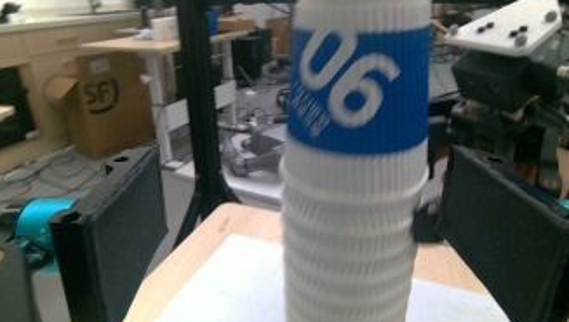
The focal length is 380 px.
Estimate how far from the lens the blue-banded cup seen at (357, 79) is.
154 millimeters
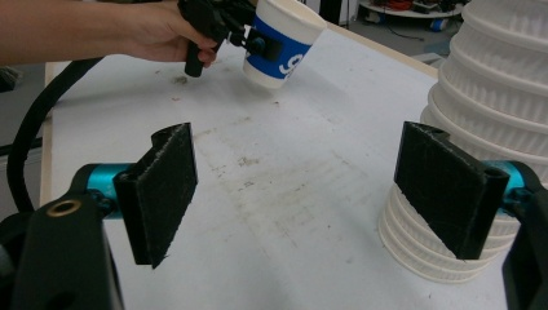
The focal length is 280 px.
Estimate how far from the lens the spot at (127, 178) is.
72 millimeters
